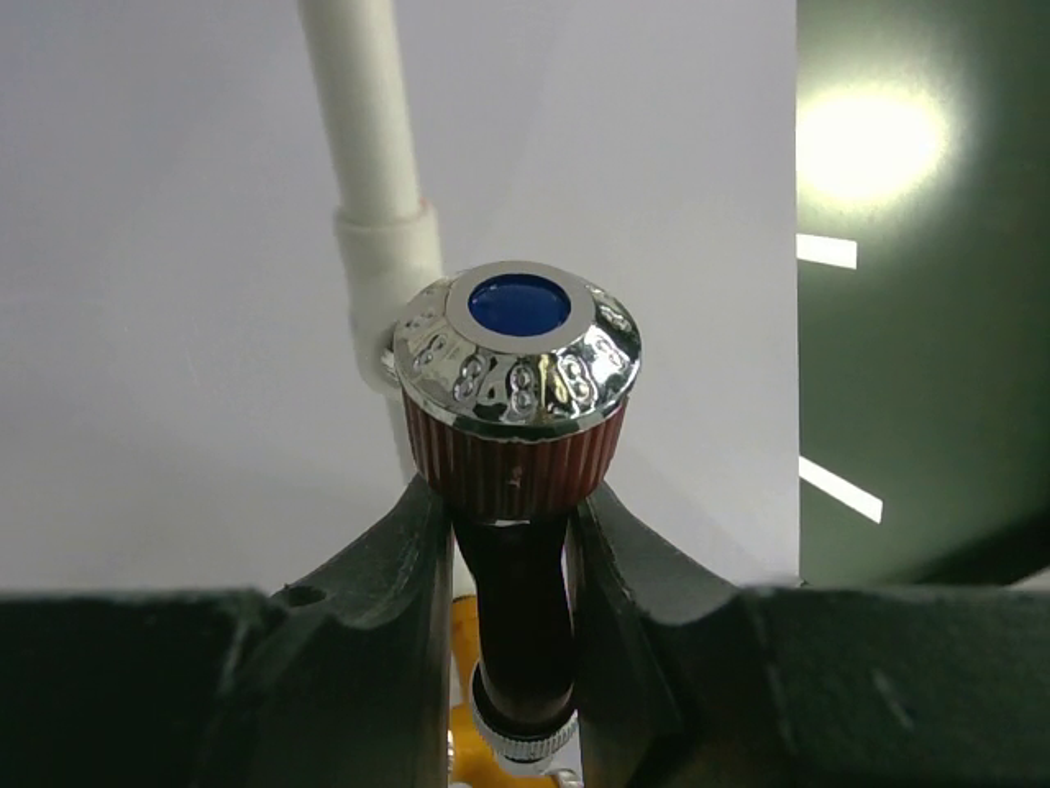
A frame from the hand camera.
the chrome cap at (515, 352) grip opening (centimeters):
3.9
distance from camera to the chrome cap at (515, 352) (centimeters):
9.6
